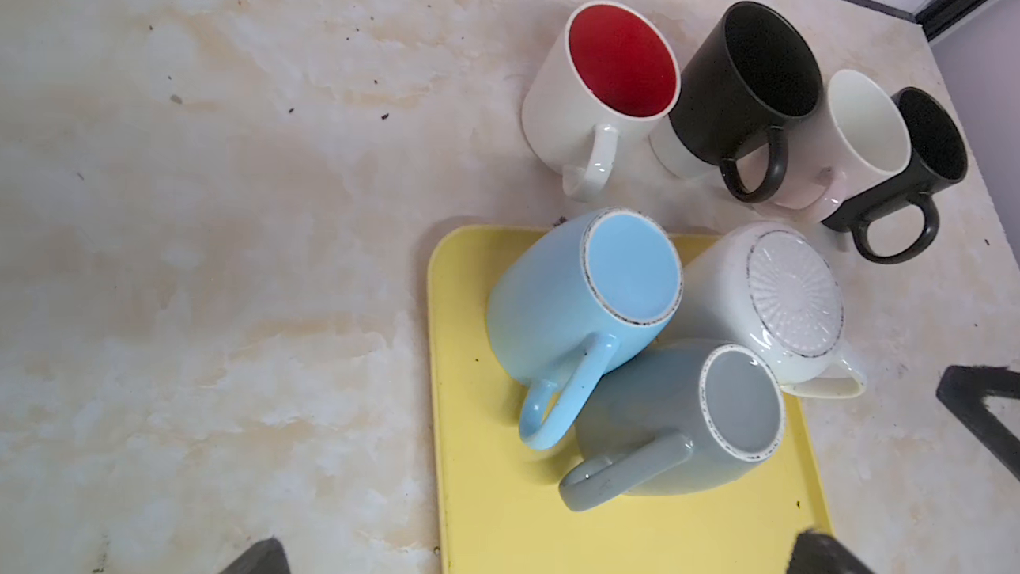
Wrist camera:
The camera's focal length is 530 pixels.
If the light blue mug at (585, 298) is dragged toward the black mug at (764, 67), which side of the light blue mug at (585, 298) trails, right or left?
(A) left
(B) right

A

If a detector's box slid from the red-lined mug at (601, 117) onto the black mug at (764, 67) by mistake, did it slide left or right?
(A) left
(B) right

B

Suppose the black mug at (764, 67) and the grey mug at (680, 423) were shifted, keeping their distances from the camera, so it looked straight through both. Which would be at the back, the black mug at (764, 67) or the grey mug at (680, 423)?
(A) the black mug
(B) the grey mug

A

